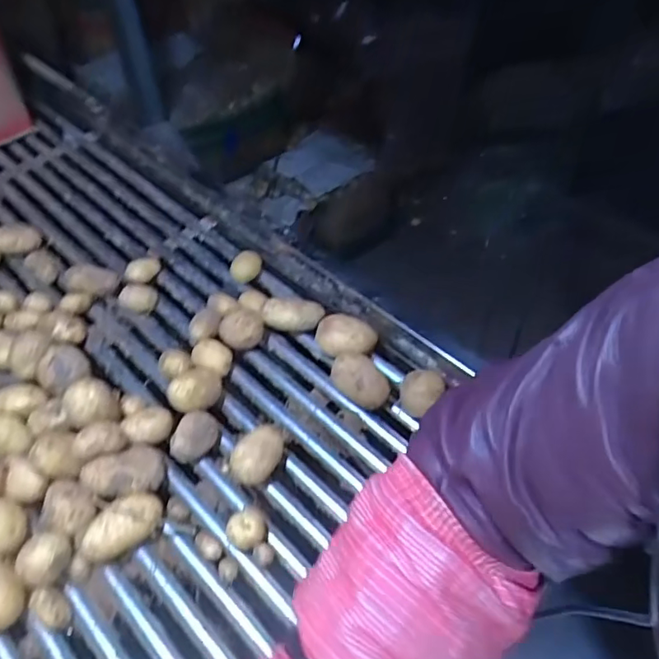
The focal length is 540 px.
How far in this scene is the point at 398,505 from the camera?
32.5 centimetres

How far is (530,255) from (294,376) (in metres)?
1.352

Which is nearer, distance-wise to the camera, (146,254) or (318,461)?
(318,461)

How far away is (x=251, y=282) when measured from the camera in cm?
70.9

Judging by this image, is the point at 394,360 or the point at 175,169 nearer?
the point at 394,360

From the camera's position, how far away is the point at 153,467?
1.667 ft

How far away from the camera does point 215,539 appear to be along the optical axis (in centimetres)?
49.3

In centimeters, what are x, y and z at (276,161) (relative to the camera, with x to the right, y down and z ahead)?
(-16.6, -52.7, 168.2)

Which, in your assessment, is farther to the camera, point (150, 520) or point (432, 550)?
point (150, 520)

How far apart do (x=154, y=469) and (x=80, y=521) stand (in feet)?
0.241

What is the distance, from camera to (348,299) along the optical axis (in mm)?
651

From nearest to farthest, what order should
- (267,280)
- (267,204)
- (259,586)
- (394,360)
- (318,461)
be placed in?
(259,586) < (318,461) < (394,360) < (267,280) < (267,204)

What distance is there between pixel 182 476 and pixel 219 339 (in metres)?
0.159

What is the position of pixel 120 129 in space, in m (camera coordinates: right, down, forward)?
(-0.335, -0.320, 0.861)

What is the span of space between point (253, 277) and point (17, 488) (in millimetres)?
352

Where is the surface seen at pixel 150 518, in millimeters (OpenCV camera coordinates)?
(-160, 168, 479)

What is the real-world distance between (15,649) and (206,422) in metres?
0.238

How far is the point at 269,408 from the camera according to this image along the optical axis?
0.590 metres

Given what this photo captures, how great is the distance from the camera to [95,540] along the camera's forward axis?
466 mm

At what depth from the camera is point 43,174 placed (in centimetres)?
84.4

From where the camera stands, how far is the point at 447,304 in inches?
75.56

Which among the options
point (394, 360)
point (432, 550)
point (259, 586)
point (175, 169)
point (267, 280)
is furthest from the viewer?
point (175, 169)

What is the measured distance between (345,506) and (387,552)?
0.674ft
